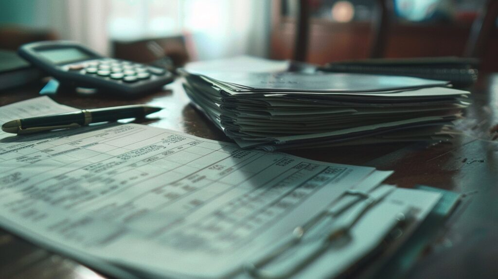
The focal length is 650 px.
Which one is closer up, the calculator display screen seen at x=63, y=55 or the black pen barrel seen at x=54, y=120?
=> black pen barrel
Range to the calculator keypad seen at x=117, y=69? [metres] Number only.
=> 0.629
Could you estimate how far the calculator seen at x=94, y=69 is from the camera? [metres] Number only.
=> 0.618
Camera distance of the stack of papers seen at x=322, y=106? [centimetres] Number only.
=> 44.9
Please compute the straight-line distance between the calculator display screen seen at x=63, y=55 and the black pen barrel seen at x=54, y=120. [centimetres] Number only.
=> 18.8
